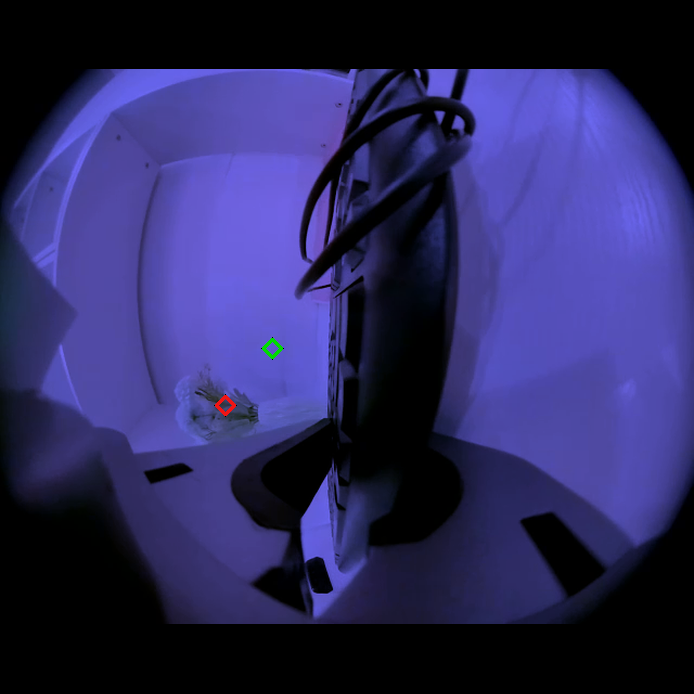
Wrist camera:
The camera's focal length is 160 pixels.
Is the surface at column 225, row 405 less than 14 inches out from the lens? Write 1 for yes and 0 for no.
1

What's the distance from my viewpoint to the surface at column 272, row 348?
15.2 inches

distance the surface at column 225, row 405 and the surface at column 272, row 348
7.3 inches

